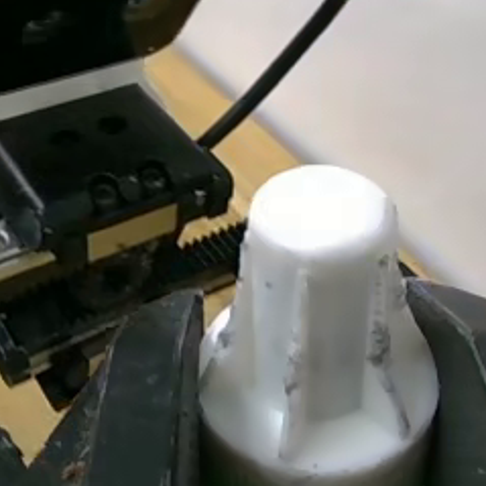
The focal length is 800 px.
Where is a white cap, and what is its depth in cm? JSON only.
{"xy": [320, 387], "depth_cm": 7.6}
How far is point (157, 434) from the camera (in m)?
0.069
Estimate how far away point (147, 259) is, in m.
0.165
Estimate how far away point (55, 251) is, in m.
0.147
